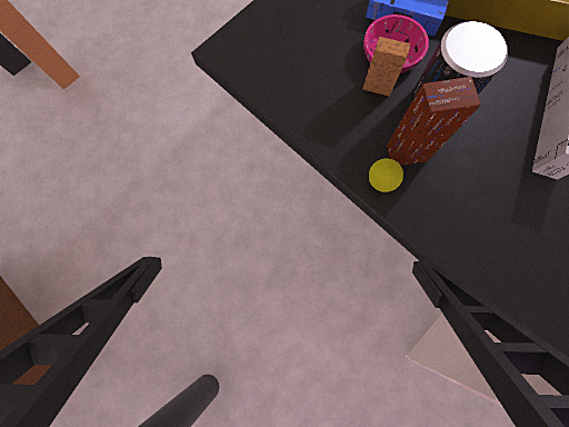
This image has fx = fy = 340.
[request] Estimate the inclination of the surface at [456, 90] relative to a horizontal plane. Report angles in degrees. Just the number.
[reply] 0
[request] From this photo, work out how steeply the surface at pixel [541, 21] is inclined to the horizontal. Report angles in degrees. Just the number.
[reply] 90
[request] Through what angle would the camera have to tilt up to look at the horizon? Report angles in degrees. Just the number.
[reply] 75
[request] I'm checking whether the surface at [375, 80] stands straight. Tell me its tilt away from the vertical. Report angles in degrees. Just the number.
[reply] 0
